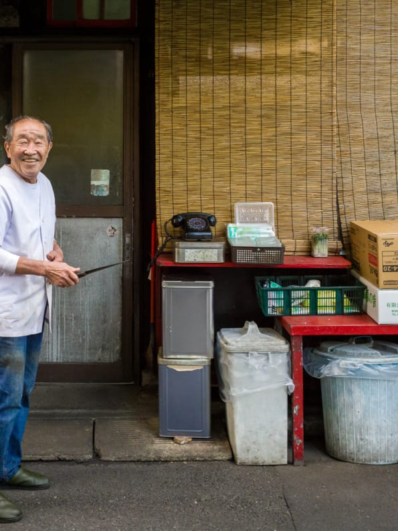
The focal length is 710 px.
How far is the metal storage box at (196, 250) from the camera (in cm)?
489.1
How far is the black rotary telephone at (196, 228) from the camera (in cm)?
505.9
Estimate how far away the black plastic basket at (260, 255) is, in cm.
478.9
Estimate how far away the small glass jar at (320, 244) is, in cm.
517.6
